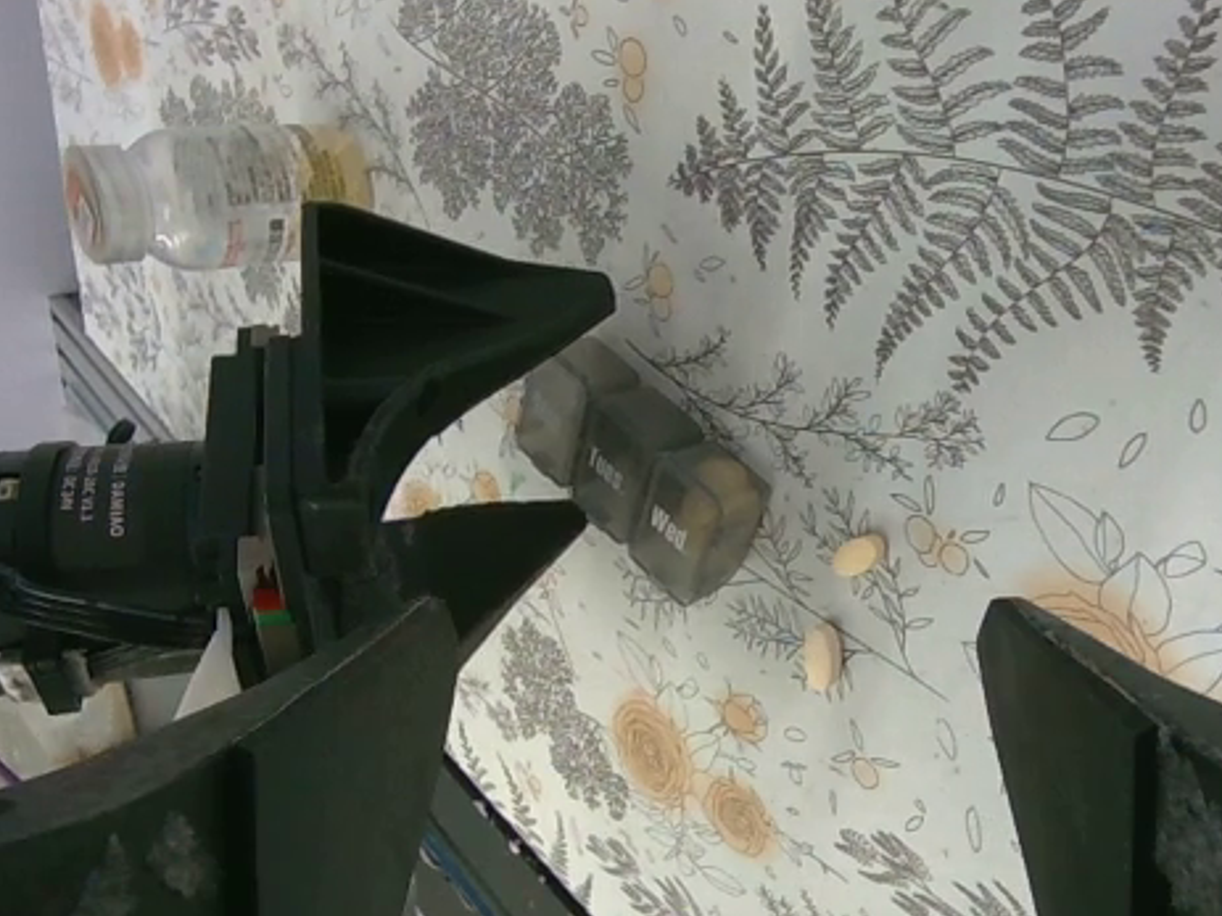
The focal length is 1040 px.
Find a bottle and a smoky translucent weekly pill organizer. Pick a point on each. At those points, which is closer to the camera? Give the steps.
Bottle: pixel (199, 199), depth ≈ 35.5 cm
Smoky translucent weekly pill organizer: pixel (663, 489), depth ≈ 28.3 cm
Depths: 28.3 < 35.5
Answer: smoky translucent weekly pill organizer
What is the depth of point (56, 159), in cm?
74.5
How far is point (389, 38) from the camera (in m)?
0.362
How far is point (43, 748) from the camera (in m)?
0.922
